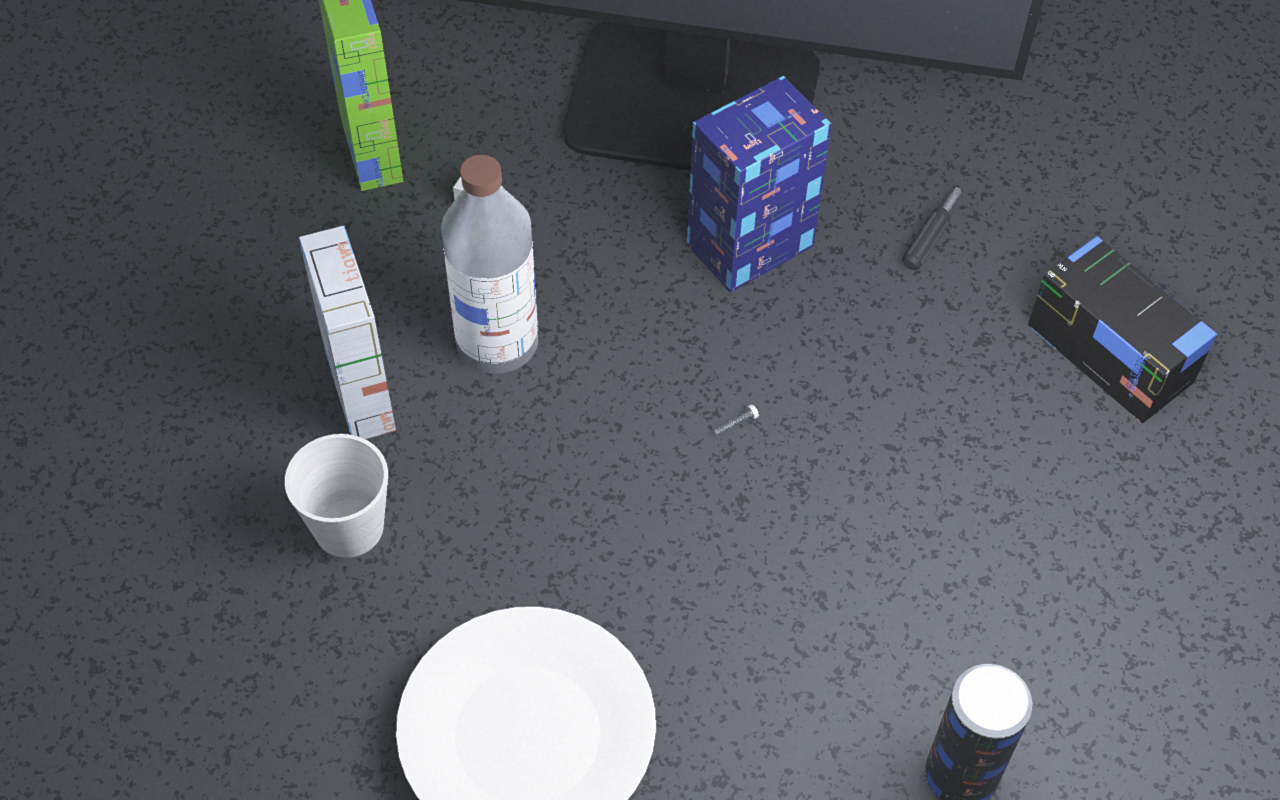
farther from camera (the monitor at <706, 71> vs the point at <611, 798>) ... the monitor at <706, 71>
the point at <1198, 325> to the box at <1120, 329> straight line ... 0.06 m
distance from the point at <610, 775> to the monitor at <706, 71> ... 0.67 m
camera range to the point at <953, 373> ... 1.50 m
